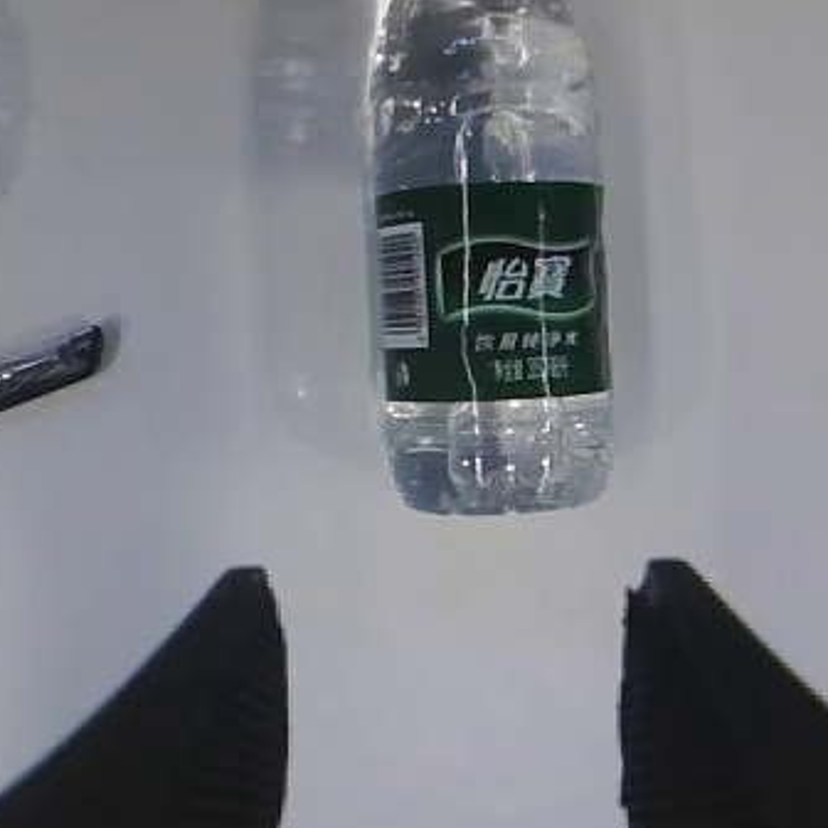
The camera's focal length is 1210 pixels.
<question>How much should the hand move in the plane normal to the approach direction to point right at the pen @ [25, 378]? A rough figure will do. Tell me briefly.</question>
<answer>Move 5 in to the left and 3 in down.</answer>
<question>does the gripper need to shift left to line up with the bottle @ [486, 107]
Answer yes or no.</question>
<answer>No</answer>
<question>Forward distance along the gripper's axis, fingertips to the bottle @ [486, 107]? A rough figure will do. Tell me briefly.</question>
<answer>That'd be 8 in.</answer>
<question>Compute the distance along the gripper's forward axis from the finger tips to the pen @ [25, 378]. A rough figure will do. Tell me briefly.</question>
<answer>About 8 in, forward only.</answer>
